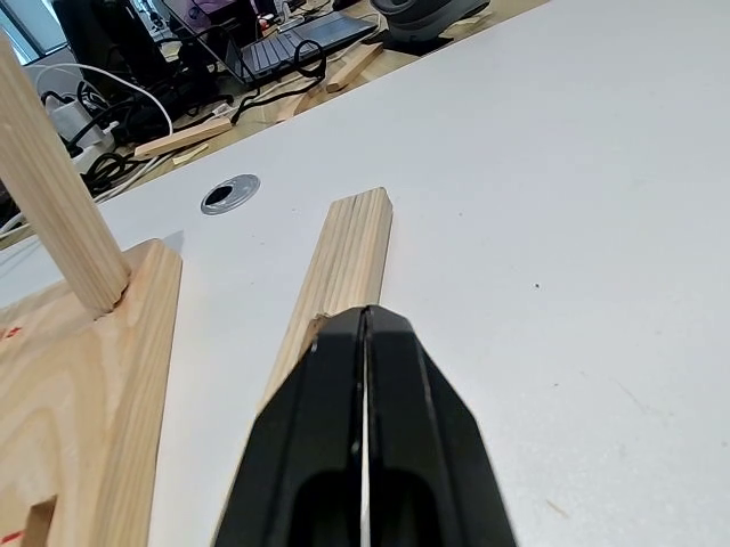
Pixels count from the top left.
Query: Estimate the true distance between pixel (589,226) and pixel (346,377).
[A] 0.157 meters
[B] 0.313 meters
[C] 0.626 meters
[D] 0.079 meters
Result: A
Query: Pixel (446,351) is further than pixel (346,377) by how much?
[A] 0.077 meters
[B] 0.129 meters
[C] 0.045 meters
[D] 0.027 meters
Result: A
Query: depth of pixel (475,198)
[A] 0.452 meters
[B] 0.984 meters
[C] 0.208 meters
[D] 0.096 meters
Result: C
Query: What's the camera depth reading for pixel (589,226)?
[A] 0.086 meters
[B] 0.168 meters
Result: B
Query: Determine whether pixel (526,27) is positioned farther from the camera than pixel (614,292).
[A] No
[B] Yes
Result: B
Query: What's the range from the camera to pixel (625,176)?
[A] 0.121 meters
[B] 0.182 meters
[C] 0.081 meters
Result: B
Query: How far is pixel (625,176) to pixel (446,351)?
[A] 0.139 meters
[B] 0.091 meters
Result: A
